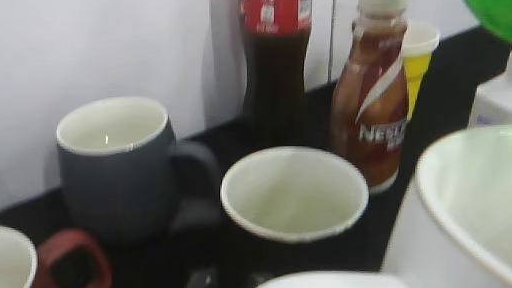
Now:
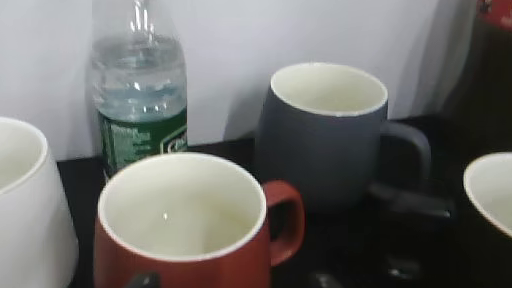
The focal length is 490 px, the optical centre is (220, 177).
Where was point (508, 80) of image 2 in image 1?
[281, 76]
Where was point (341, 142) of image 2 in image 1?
[131, 174]
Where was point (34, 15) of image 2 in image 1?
out of view
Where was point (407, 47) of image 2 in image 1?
[196, 63]
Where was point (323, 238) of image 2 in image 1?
[140, 265]
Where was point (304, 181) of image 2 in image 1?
[111, 217]
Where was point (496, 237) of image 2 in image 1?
[246, 236]
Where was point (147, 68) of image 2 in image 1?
out of view
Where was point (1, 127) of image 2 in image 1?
out of view
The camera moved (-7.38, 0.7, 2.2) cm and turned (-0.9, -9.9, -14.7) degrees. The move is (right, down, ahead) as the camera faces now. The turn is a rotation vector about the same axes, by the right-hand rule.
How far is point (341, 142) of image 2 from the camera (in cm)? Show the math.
In image 1: (131, 174)
Lens distortion: small
With the camera's turn undone = (131, 174) rotated by (0.9, 9.9, 14.7) degrees = (220, 155)
Shift in x = 220 - 341 = -121 px
Pixels from centre = 220 - 220 = 0 px
Depth = (focal length * move right - pixels from centre * move ahead) / shift = (490 * (-7.38) - 0 * 2.2) / (-121) = (-3616.2 - 0) / (-121) = -3616.2 / (-121) = 29.9 cm
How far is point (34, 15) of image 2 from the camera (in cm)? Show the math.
In image 1: out of view, so can't triangulate
Estimated depth: about 32.4 cm
